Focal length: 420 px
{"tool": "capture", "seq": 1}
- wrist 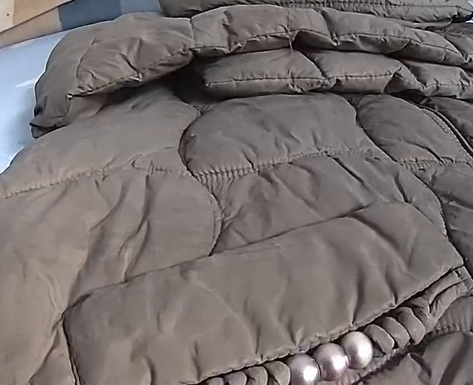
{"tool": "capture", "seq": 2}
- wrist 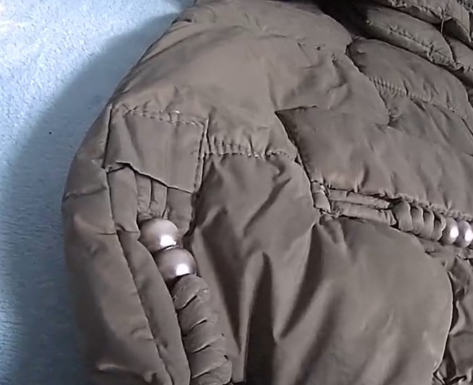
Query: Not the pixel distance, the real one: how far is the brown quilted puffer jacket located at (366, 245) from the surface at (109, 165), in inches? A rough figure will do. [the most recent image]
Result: 3
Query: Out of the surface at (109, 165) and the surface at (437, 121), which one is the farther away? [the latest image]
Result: surface at (437, 121)
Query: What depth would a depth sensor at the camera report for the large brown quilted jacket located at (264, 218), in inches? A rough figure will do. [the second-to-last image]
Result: 6
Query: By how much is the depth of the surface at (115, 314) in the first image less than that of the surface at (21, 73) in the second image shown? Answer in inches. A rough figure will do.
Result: 4
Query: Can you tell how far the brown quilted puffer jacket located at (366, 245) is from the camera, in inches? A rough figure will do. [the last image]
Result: 5
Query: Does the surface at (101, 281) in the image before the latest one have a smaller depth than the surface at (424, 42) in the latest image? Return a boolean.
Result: true
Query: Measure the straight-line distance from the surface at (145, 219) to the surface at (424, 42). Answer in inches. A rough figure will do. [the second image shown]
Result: 9
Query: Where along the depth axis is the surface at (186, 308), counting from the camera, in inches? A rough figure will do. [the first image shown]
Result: 4
